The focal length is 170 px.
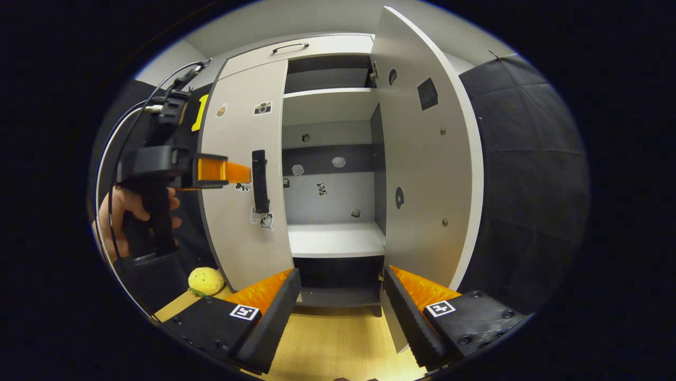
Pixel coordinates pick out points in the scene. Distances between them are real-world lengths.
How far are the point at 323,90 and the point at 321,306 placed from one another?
68.1 cm

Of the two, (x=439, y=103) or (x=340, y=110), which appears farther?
(x=340, y=110)

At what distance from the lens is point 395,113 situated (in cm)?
24.7

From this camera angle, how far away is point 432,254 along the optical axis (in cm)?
15.7

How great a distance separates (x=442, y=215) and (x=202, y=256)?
1063 mm

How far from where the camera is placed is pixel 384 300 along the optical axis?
13.91 inches

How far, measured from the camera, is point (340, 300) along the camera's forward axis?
41.8 centimetres

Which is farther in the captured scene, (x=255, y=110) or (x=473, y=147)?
(x=255, y=110)

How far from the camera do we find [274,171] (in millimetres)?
328

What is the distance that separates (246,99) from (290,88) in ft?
1.082

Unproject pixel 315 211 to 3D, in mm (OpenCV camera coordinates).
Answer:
(-92, 74, 635)

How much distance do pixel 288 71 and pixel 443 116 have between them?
1.765ft

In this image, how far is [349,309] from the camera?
0.474 m

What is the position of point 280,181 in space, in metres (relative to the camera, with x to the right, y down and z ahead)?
(-0.120, -0.030, 0.328)

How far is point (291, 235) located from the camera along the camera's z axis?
19.33 inches

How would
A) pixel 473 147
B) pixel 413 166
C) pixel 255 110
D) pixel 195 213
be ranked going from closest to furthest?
pixel 473 147, pixel 413 166, pixel 255 110, pixel 195 213

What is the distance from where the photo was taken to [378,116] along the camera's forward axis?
1.451 feet

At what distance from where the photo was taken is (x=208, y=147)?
294mm

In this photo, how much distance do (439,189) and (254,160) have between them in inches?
11.40

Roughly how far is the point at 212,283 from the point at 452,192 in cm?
75.6

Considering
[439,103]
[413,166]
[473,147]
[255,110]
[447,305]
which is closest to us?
[447,305]

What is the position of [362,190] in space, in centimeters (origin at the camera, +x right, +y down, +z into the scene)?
(8.5, -1.6, 62.3)

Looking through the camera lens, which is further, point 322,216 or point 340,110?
point 322,216
